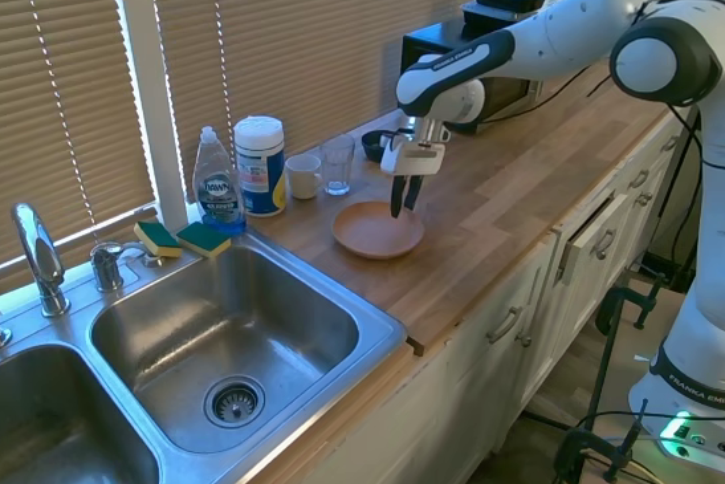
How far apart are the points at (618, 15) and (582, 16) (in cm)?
4.5
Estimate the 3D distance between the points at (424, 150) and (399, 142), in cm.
10.6
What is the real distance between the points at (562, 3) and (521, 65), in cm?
10.4
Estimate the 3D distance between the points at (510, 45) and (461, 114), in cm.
20.3
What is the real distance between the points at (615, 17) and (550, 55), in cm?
10.1
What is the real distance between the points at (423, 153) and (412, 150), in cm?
4.6
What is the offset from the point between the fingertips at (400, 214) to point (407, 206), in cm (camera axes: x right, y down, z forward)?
1.8, -1.7, 1.8
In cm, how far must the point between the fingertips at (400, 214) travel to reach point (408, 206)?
3.1
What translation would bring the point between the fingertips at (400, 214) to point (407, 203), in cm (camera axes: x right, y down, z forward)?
1.8, -2.3, 1.8
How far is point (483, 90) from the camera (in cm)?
101.4
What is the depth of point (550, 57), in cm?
80.8
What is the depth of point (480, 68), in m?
0.863
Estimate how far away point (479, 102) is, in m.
1.010
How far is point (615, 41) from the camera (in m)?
0.748
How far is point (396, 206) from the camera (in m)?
1.137
